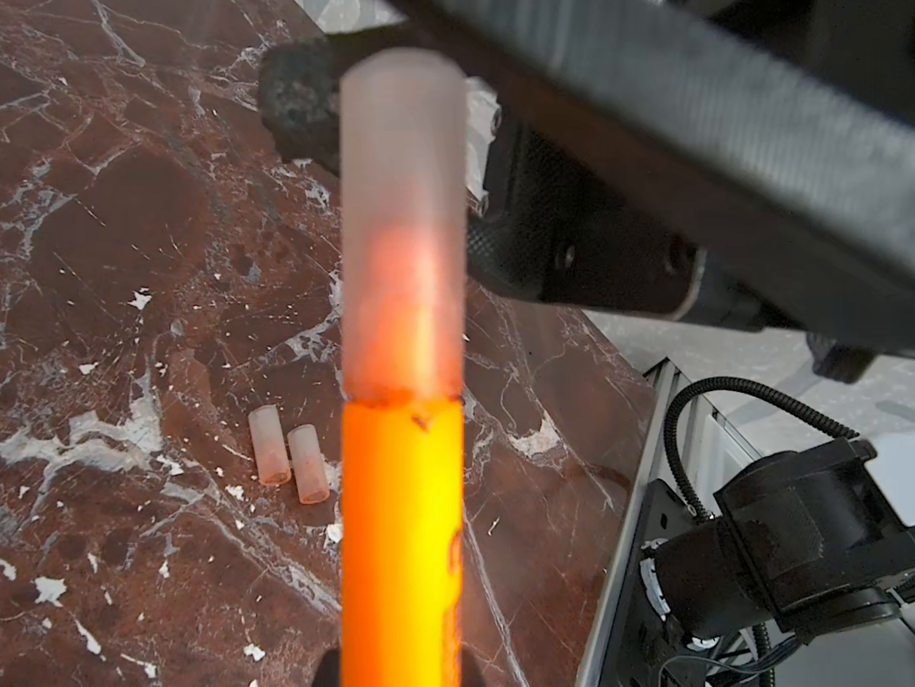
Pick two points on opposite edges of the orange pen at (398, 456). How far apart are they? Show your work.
Physical size ≈ 1.3 cm
Edge pixels: (342, 456), (462, 456)
Apparent size = 462 - 342 = 120 px
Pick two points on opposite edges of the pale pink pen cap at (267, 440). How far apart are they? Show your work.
Physical size ≈ 3.8 cm
Edge pixels: (261, 406), (277, 485)
Apparent size = √((277 - 261)² + (485 - 406)²) = 81 px
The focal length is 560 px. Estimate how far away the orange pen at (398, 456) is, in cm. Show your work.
Depth = focal length × physical size / apparent size = 560 × 1.3 / 120 = 6.1 cm
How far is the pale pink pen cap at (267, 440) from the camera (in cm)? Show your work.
Depth = focal length × physical size / apparent size = 560 × 3.8 / 81 = 26.3 cm
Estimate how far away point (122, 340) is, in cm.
28.0
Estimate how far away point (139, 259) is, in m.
0.31
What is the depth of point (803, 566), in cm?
29.9
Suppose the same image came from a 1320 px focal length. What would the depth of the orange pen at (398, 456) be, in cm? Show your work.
Depth = focal length × physical size / apparent size = 1320 × 1.3 / 120 = 14.3 cm
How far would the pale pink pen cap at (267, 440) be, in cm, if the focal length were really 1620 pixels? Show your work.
Depth = focal length × physical size / apparent size = 1620 × 3.8 / 81 = 76.0 cm
